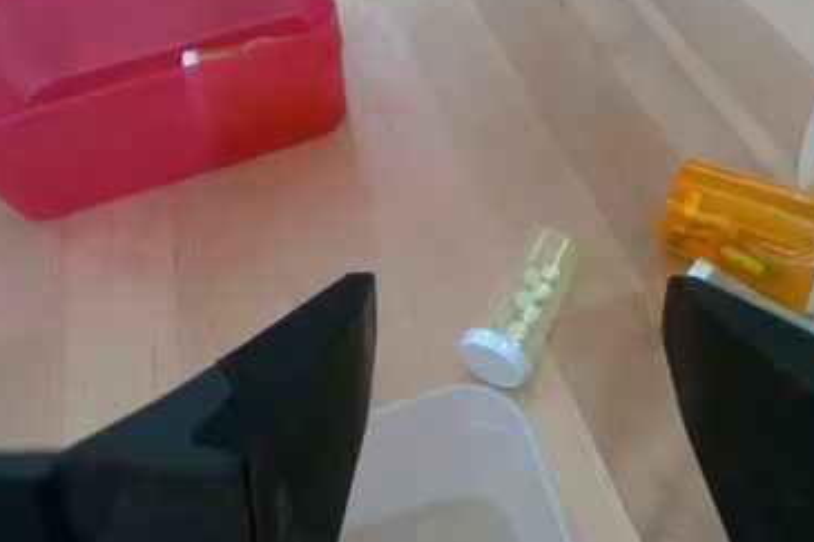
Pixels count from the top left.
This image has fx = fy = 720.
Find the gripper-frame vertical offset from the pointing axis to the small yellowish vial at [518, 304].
down by 8.4 centimetres
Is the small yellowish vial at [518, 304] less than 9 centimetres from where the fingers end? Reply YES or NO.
NO
